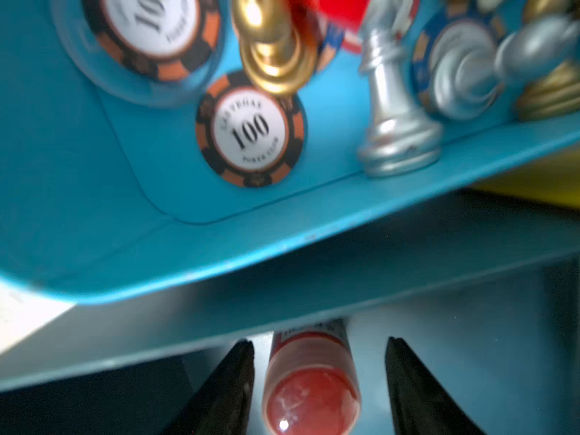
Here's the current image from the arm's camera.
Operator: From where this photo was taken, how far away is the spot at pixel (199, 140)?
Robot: About 102 mm.
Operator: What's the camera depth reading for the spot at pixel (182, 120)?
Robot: About 99 mm.
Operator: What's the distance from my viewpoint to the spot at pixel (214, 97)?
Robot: About 95 mm.
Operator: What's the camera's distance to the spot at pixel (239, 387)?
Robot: About 88 mm.
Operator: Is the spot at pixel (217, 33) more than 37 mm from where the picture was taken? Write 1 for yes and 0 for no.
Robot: 1
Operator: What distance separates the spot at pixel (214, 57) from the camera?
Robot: About 88 mm.
